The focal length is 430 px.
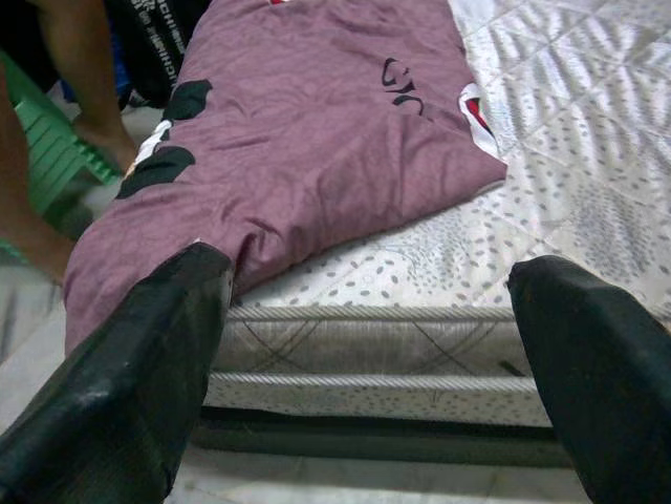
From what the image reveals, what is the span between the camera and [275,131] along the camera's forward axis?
490mm

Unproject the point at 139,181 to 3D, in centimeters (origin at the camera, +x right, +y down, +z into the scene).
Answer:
(-21.7, -7.3, 47.4)

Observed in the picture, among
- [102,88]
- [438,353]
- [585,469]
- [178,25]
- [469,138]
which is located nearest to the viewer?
[585,469]

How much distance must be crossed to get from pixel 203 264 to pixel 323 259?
0.309 meters

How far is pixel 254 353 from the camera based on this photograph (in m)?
0.378

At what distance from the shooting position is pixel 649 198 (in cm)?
39.5

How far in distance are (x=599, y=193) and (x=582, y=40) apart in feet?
0.916

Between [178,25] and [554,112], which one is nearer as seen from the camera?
[554,112]

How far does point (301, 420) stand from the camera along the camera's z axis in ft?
1.697

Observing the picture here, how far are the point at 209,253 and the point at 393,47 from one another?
0.540 m

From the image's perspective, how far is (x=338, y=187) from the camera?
14.32 inches

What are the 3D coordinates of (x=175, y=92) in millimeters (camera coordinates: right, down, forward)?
(-231, -223, 616)

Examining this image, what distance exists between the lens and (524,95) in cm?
50.7

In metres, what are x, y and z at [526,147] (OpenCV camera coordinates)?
(0.205, -0.106, 0.454)

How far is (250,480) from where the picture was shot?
0.675m

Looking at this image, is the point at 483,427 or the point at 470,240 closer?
the point at 470,240

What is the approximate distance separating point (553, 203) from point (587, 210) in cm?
3.0

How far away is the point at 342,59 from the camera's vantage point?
0.574 metres

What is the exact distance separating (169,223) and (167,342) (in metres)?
0.364

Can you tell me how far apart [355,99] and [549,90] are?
231mm

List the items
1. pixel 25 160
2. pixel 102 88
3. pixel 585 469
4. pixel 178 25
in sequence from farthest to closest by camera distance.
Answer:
pixel 178 25 → pixel 102 88 → pixel 25 160 → pixel 585 469

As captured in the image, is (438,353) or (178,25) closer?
(438,353)

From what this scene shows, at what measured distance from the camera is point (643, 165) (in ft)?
1.378
